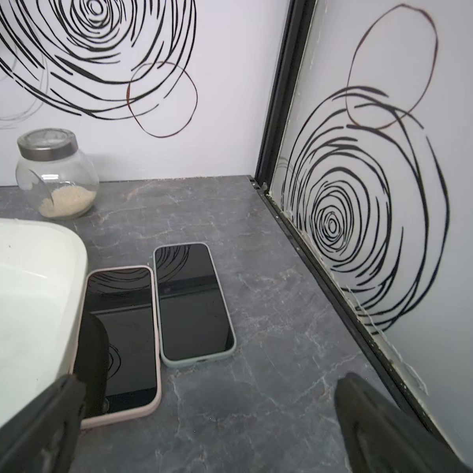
Say the depth of the pink case. Answer in cm. -> 21.0 cm
If you measured straight from the phone seen at (198, 337) to the pink case seen at (142, 411) with a ruler, what would you get? Answer in cm. -> 7.5 cm
Determine whether the phone seen at (198, 337) is narrower than 3.7 cm. -> No
